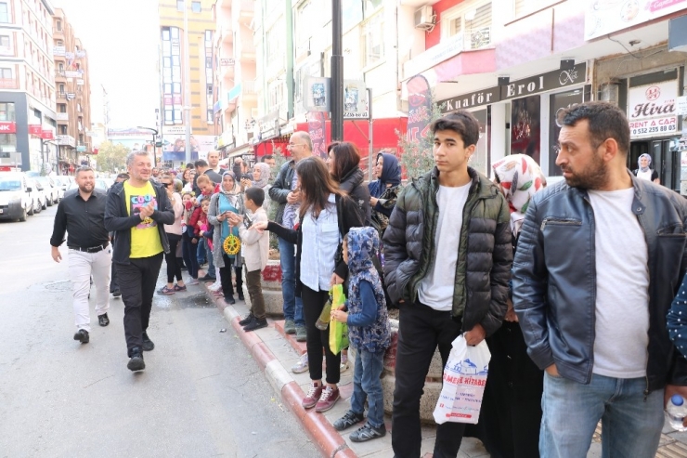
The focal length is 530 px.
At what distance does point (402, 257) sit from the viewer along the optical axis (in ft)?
9.83

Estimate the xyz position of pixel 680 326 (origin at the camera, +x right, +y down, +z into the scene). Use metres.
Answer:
(1.19, 0.35, 1.87)

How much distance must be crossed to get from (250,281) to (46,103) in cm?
6972

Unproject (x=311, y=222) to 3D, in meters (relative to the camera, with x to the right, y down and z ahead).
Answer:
(-0.25, -0.05, 4.16)

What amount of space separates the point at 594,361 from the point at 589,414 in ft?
0.76

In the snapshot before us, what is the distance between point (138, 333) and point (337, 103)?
11.5ft

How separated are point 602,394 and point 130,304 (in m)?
4.60

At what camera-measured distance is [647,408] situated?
2.08 meters

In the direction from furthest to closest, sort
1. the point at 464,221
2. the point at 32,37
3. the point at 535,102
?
the point at 32,37 → the point at 535,102 → the point at 464,221

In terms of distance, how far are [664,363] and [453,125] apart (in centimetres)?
148

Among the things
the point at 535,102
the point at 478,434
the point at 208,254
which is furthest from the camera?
the point at 535,102

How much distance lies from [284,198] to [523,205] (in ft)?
9.97

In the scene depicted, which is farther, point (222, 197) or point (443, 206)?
point (222, 197)

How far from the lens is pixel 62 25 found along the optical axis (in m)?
76.9

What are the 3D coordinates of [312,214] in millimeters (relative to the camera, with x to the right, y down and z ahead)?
(-241, -115, 4090)

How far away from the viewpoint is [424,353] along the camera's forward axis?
2980mm

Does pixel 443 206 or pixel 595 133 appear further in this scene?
pixel 443 206

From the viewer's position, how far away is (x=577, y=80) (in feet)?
37.6

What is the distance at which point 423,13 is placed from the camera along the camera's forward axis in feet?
50.4

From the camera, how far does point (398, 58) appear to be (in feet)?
53.3

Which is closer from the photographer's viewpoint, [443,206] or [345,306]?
[443,206]

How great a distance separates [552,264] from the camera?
213 cm

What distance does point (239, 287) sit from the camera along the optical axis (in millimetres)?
8023
